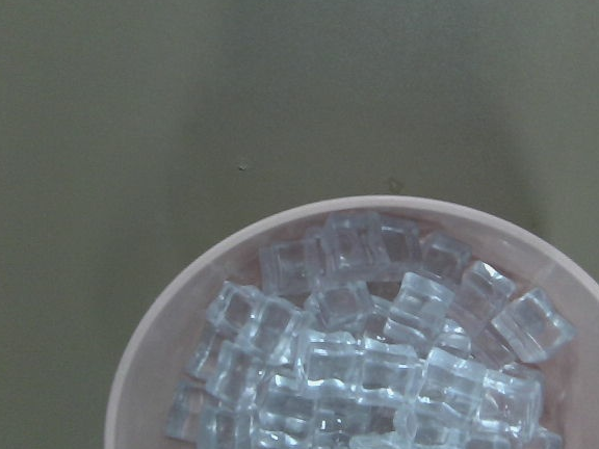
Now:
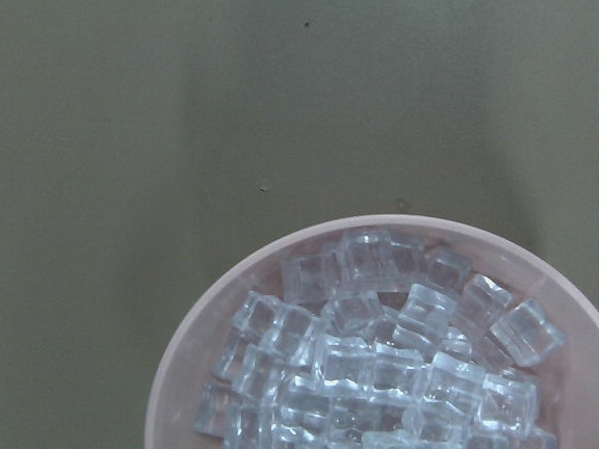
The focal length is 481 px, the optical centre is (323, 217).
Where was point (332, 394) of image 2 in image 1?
[316, 395]
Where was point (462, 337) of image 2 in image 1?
[460, 330]
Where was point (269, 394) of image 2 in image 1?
[248, 394]
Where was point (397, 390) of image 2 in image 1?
[389, 390]
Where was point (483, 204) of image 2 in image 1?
[482, 183]
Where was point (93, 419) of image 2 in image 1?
[62, 417]
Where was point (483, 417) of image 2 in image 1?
[482, 417]
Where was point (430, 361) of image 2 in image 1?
[424, 357]
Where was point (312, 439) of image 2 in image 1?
[295, 443]
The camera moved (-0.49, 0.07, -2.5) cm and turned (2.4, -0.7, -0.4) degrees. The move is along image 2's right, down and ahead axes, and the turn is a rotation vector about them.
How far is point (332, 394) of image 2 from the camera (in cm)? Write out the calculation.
Match in image 1: (316, 395)
Lens distortion: small
Corrected for the turn = (316, 395) rotated by (-2.4, 0.7, 0.4) degrees = (320, 418)
Disparity in y = 418 − 394 = 24 px
Pixels from centre = 418 − 217 = 201 px
Depth = (focal length × move down − pixels from centre × move ahead) / disparity = (481 × 0.07 − 201 × (-2.5)) / 24 = (33.67 − (-502.5)) / 24 = 536.17 / 24 = 22.3 cm
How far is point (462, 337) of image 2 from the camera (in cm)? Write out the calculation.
Match in image 1: (460, 330)
Lens distortion: small
Corrected for the turn = (460, 330) rotated by (-2.4, 0.7, 0.4) degrees = (467, 353)
Disparity in y = 353 − 337 = 16 px
Pixels from centre = 353 − 217 = 136 px
Depth = (focal length × move down − pixels from centre × move ahead) / disparity = (481 × 0.07 − 136 × (-2.5)) / 16 = (33.67 − (-340)) / 16 = 373.67 / 16 = 23.4 cm
